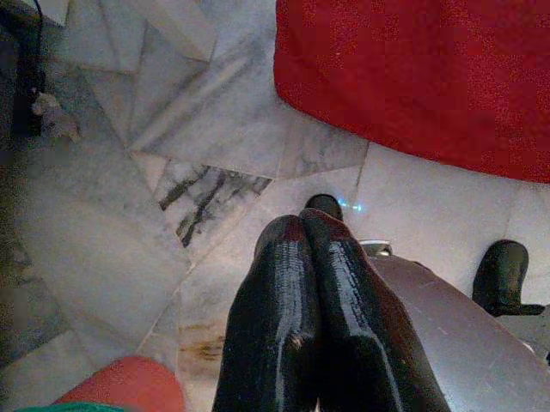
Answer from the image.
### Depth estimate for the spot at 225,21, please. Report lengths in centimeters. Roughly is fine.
about 62cm

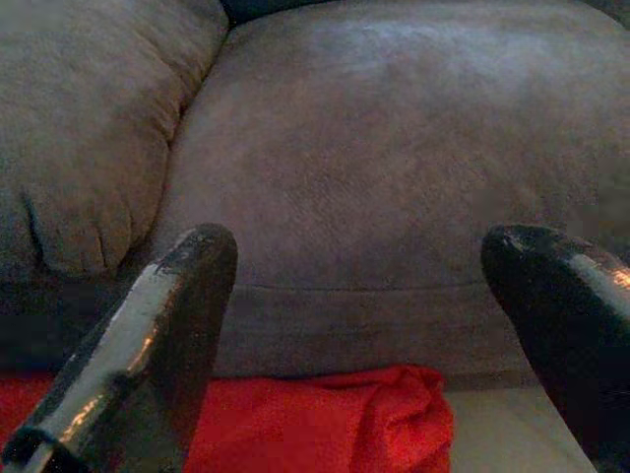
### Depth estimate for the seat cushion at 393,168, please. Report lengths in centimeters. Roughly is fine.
about 32cm

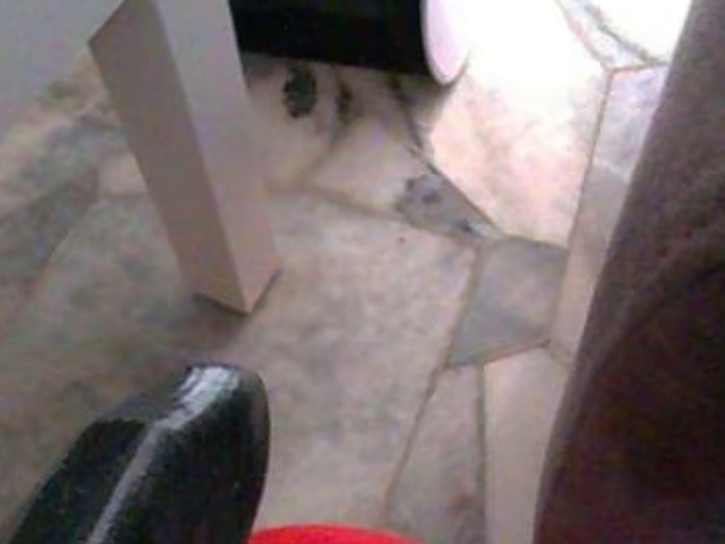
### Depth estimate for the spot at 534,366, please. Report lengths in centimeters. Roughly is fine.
about 65cm

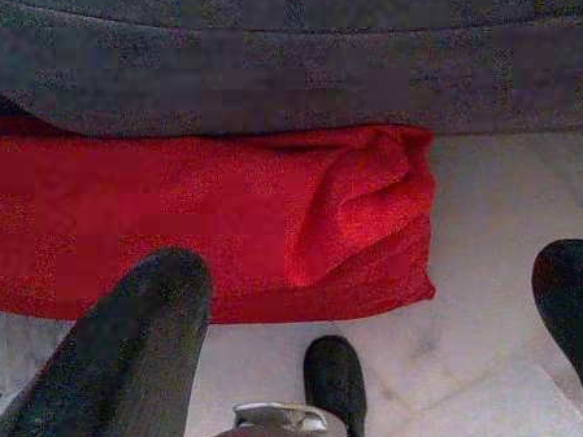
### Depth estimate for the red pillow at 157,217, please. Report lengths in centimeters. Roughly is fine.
about 38cm

